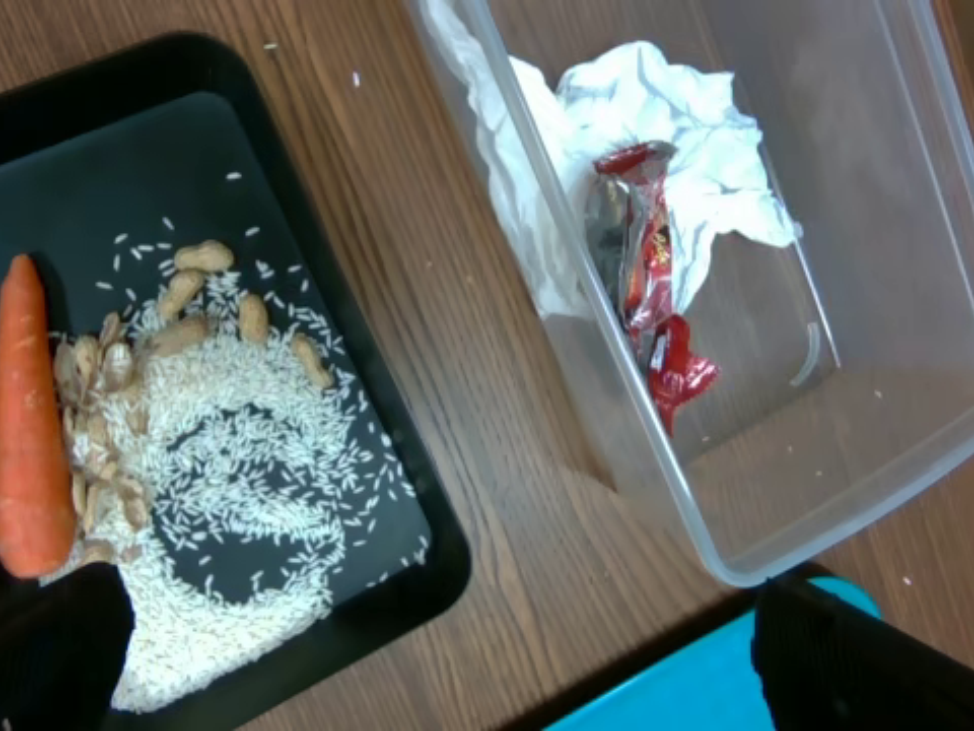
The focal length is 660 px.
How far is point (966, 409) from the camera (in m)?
0.30
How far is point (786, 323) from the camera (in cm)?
38.2
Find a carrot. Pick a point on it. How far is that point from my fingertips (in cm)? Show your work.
Where the fingertips would meet: pixel (439, 601), depth ≈ 9.5 cm
Carrot: pixel (29, 486), depth ≈ 26.8 cm
Ahead = object depth - fingertip depth = 26.8 - 9.5 = 17.3 cm
Right of the fingertips ≈ -17.0 cm
Down from the fingertips ≈ 1.5 cm
Straight-line distance = √(ahead² + right² + down²) = √(17.3² + (-17.0)² + 1.5²) = 24.3 cm
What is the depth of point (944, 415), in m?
0.31
